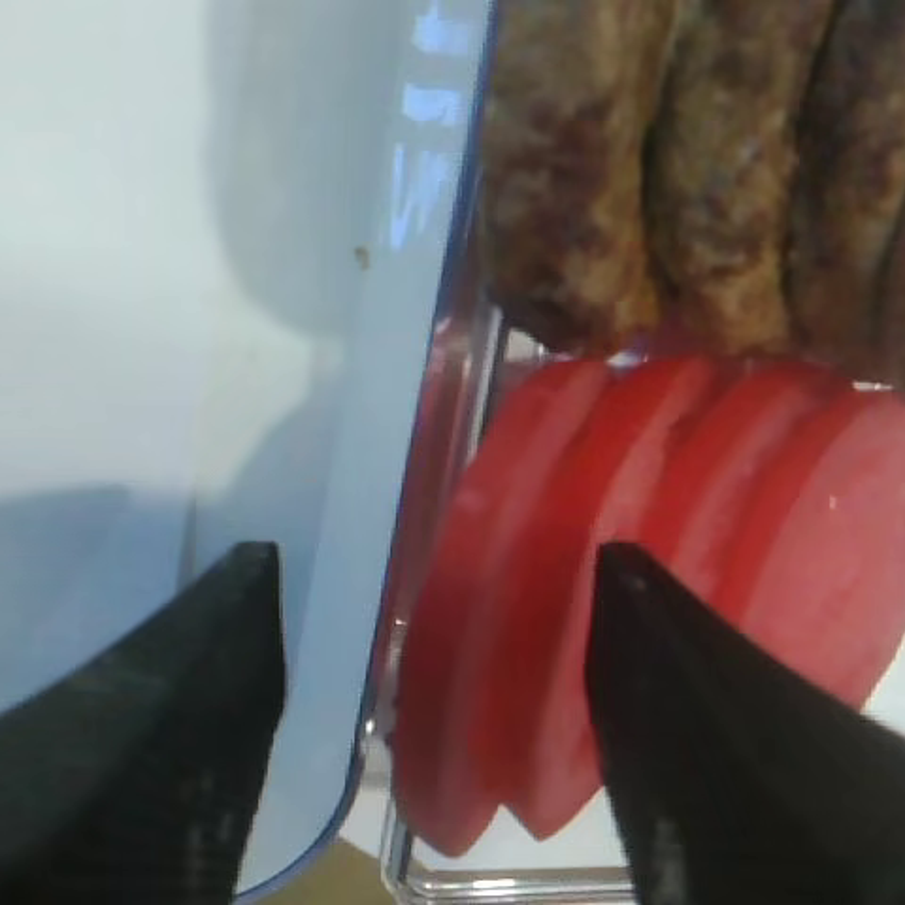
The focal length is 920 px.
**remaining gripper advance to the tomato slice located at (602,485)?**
Around 0.02 meters

